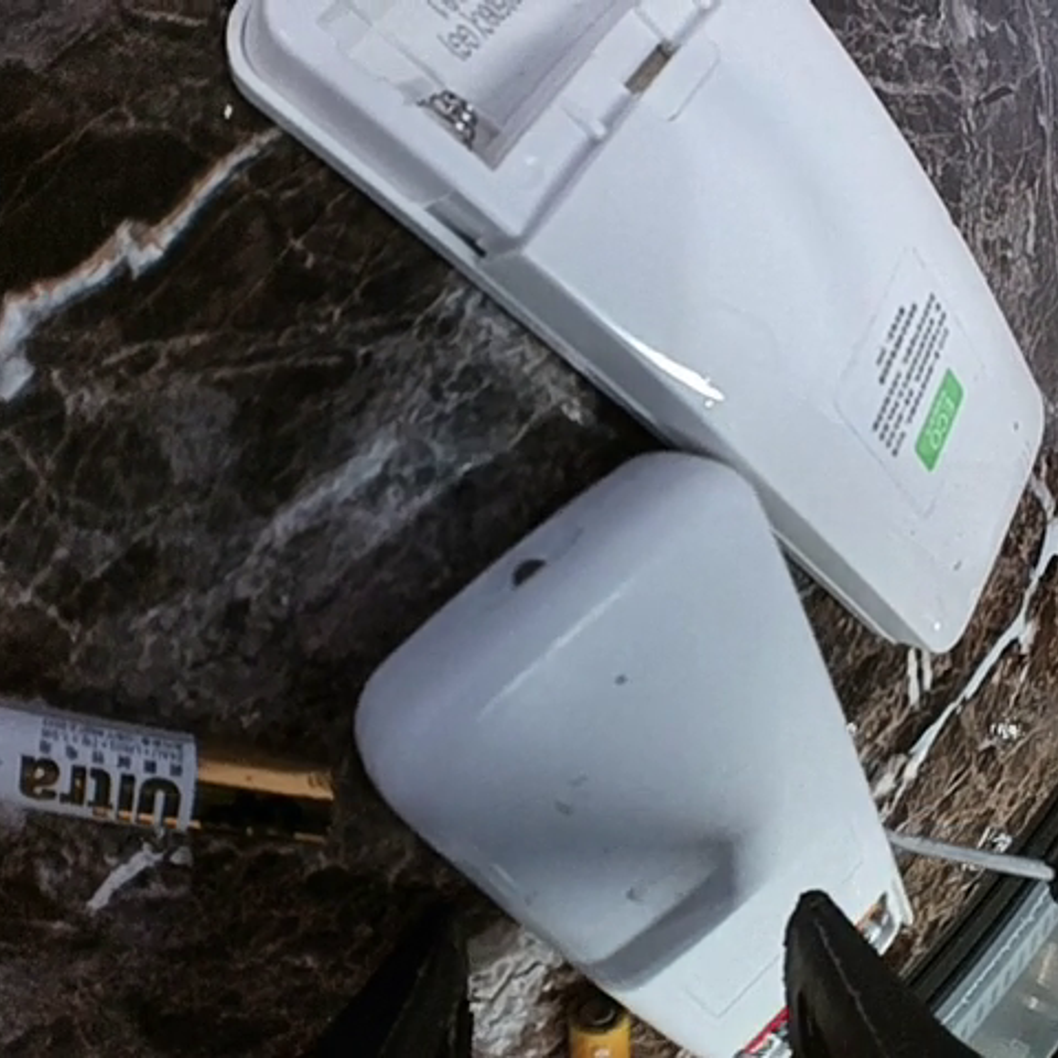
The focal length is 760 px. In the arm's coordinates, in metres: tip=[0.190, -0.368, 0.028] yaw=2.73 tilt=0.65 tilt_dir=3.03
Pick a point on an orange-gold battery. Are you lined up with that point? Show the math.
Orange-gold battery: at (598, 1023)
Spot straight below the gripper: (629, 932)
Offset right in the image: about 0.000 m
Offset up in the image: about -0.028 m
Image right, in the arm's axes = (cos(yaw), sin(yaw)) = (cos(2.73), sin(2.73)) = (-0.916, 0.400)
Image up, in the arm's axes = (-sin(yaw), cos(yaw)) = (-0.400, -0.916)
Move = offset right * image right + offset up * image up = 0.000 * (-0.916, 0.400) + (-0.028) * (-0.400, -0.916) = (0.011, 0.026) m
Target = tip + move = (0.190, -0.368) + (0.011, 0.026) = (0.201, -0.342) m
Length of the move = sqrt(0.011^2 + 0.026^2) = 0.028 m
Lined up (within 0.02 m)? 0.028 >= 0.02, so no
